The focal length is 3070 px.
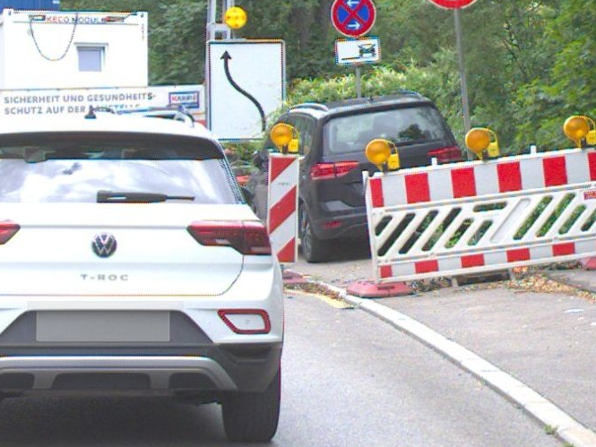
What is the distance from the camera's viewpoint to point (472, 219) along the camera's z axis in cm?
3196

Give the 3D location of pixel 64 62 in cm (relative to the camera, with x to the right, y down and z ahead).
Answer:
(-391, -269, 5163)

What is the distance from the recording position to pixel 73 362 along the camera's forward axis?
13.3m

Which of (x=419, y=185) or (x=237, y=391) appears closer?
(x=237, y=391)

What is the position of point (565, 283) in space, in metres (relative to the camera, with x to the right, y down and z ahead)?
(2.23, 0.50, 25.55)

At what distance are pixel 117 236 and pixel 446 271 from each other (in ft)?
43.3

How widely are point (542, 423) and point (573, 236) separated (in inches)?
565

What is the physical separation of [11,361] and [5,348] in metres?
0.07

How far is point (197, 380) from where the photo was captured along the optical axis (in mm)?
13402

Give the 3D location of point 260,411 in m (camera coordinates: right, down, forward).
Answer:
(-0.17, 0.84, 13.79)

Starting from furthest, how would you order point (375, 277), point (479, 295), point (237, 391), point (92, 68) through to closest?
point (92, 68), point (375, 277), point (479, 295), point (237, 391)

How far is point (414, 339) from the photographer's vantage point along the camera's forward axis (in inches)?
874

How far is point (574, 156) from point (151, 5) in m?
29.6

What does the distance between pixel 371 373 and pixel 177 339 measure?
573 centimetres

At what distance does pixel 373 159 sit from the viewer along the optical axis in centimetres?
3173

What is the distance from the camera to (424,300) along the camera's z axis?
84.8ft

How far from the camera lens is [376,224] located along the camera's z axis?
31.7 m

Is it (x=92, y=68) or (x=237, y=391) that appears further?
(x=92, y=68)

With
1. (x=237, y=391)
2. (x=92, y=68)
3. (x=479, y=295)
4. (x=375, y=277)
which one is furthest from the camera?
(x=92, y=68)

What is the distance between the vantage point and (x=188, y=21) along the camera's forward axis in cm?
5918

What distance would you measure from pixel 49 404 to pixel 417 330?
9946mm

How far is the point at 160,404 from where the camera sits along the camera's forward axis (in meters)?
13.6
